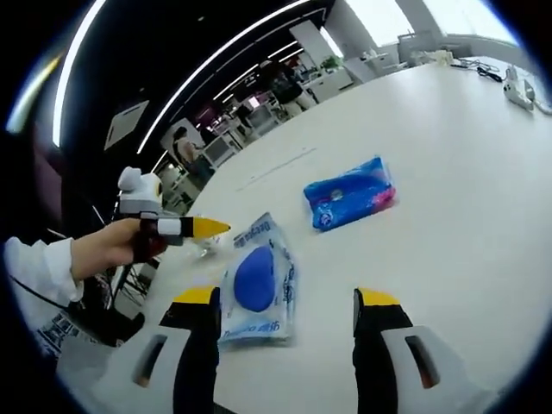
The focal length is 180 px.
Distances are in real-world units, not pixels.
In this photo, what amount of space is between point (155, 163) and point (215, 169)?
3.55 metres

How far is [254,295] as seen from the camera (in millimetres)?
233

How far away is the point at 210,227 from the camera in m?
0.22

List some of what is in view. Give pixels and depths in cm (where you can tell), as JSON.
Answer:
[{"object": "table", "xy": [448, 173]}, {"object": "white packet", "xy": [254, 285], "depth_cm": 24.6}, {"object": "white sleeve", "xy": [34, 267]}]

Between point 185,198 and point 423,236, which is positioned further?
point 185,198

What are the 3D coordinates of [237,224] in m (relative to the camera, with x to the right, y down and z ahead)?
(-0.114, 0.035, 0.431)

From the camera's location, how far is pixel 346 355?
12.4 cm

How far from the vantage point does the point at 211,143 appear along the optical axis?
8.510ft

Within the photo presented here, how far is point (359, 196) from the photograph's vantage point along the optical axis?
249mm

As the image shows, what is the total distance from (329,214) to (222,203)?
456mm

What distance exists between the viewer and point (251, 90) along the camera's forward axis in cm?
278.4

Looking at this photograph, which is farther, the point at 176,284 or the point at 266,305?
the point at 176,284

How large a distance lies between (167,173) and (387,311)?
590.8cm

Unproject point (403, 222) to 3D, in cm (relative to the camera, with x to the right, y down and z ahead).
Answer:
(14.4, 1.4, 18.8)

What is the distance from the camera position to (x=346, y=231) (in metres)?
0.23

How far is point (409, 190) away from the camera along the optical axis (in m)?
0.21

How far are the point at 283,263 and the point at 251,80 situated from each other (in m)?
3.48

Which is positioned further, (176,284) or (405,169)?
(176,284)
